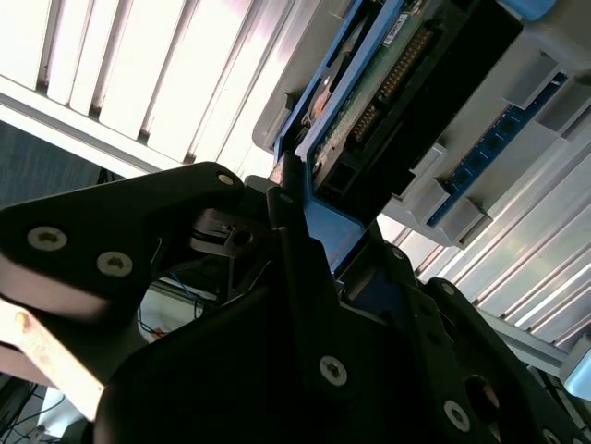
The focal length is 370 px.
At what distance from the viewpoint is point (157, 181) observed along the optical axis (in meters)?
0.093

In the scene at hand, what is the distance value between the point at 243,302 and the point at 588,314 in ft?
1.482

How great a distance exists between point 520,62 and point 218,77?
214 millimetres

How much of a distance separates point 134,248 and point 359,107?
0.283 feet

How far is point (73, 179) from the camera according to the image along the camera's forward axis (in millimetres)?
1241

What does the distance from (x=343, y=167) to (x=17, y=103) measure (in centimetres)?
28.9

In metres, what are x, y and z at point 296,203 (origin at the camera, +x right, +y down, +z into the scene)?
(0.001, -0.005, 0.115)

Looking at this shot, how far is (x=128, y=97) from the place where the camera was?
27.7 centimetres

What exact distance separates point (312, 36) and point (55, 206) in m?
0.222

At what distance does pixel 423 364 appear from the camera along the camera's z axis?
75 mm

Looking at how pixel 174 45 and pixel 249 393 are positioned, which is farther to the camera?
pixel 174 45

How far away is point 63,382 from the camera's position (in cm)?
6.5

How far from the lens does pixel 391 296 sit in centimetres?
10.0

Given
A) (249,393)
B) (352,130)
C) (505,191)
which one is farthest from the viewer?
(505,191)

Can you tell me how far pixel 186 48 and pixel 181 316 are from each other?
3.994 feet

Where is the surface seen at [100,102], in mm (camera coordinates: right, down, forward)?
(-150, -91, 280)

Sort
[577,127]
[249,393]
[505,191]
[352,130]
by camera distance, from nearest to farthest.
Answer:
[249,393]
[352,130]
[577,127]
[505,191]

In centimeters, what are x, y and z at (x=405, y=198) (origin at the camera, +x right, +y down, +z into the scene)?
(9.1, -1.8, 29.9)

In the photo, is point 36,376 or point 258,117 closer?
point 36,376

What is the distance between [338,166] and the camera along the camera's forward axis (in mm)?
127

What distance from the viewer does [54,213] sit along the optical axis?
72 millimetres

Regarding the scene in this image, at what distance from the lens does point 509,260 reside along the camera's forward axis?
1.140ft

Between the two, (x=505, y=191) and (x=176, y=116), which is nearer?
(x=176, y=116)
